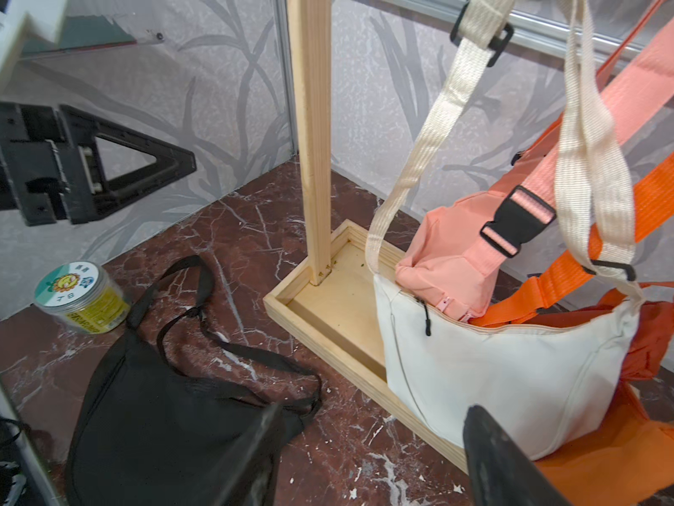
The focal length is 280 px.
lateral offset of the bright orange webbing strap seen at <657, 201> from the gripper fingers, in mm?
Right: 213 mm.
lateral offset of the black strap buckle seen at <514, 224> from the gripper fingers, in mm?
Right: 134 mm.
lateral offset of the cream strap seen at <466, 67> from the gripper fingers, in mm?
Right: 71 mm.
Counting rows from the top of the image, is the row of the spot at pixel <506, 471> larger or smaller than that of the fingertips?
Larger.
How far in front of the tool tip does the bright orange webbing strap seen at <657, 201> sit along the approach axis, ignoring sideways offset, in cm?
Around 14.6 cm.
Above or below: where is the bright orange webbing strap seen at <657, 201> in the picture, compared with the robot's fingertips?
Above.
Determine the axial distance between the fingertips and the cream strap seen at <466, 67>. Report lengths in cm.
Around 19.4 cm.
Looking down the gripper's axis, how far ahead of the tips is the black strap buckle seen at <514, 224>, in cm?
Around 19.3 cm.
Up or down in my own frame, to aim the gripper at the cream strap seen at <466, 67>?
Up.
